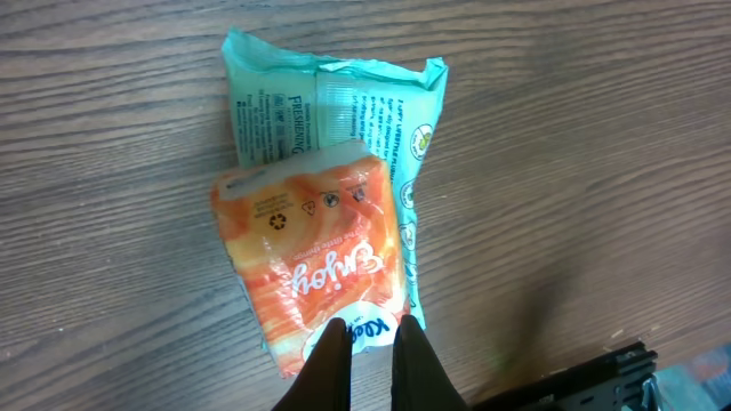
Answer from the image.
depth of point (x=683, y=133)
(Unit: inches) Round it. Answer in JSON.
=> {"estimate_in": 12}
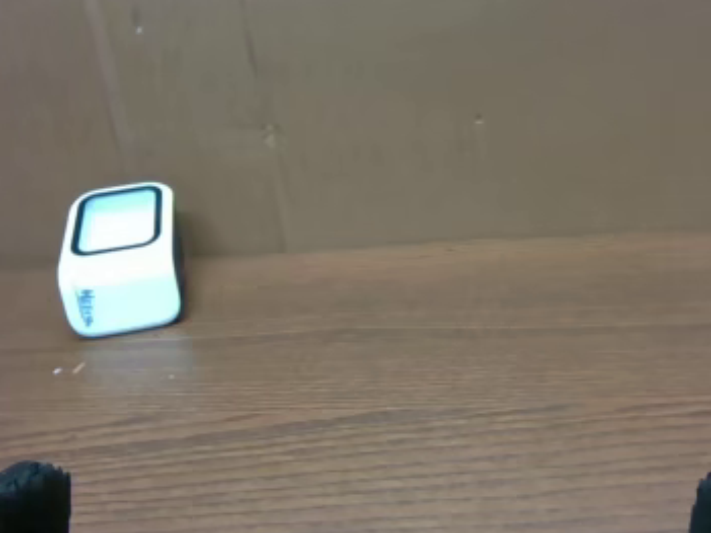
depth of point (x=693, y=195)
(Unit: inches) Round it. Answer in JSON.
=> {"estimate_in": 23}
